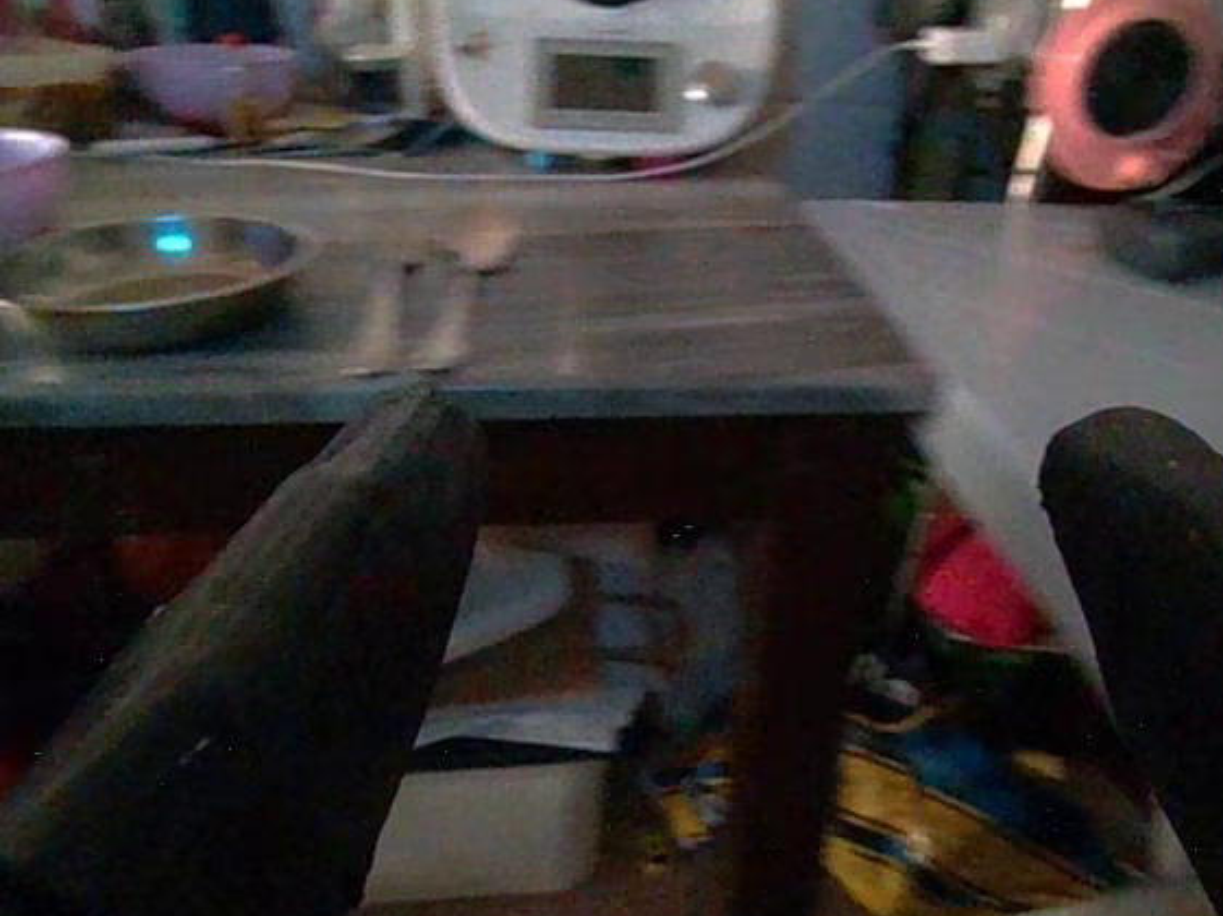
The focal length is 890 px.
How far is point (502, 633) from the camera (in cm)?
82.1
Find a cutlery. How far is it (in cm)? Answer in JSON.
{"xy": [452, 326], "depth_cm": 44.7}
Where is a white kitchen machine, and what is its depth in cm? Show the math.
Position in the image: (613, 31)
Opposite edges: (432, 20), (785, 20)
Span in the image = 785 − 432 = 353 px
Physical span ≈ 30.4 cm
Depth = focal length × physical span ÷ span in the image = 890 × 30.4 ÷ 353 = 76.6 cm
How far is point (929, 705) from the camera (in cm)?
90.9
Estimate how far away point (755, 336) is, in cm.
44.5
